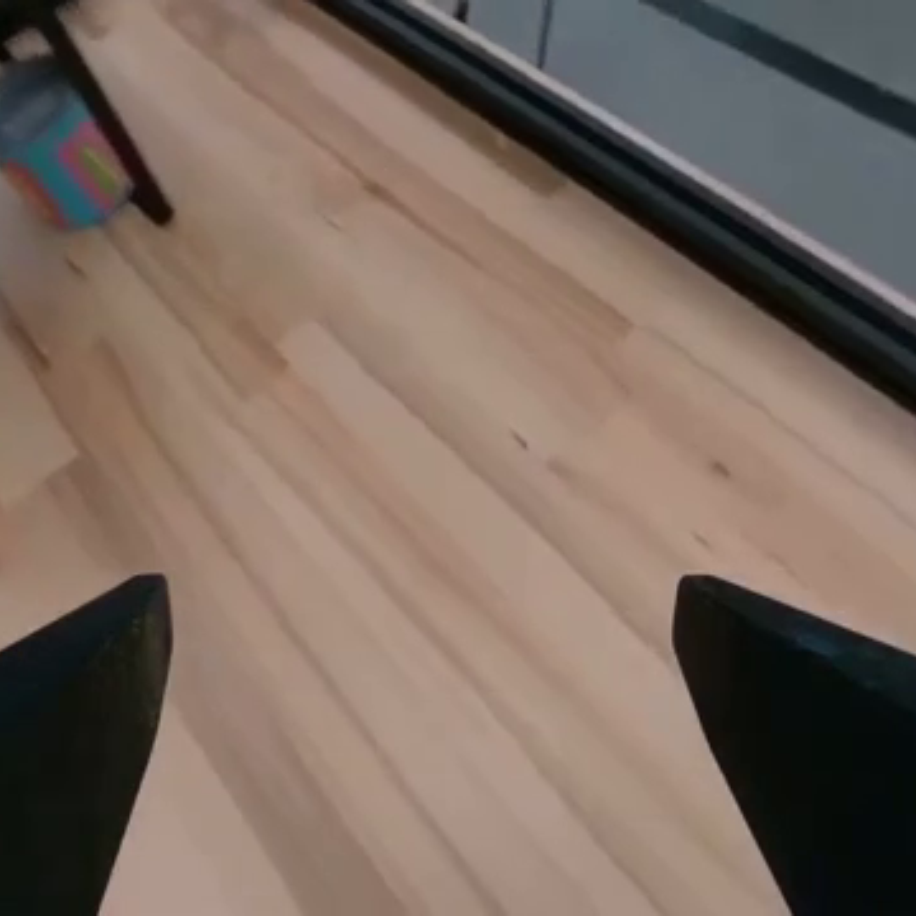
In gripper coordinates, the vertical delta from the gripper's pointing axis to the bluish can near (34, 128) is 6.8 cm up.
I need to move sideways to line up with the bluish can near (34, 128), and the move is 16.5 cm left.
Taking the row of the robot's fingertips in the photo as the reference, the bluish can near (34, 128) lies above it.
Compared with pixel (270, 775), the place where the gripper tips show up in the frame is higher.
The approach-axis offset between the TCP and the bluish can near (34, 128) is 32.8 cm.
